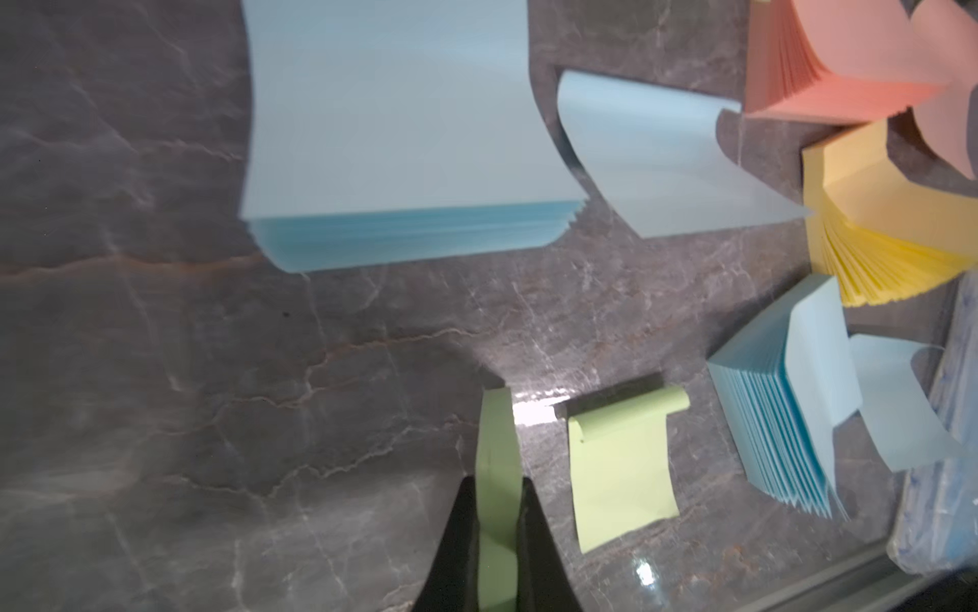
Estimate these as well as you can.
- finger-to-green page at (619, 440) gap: 3 inches
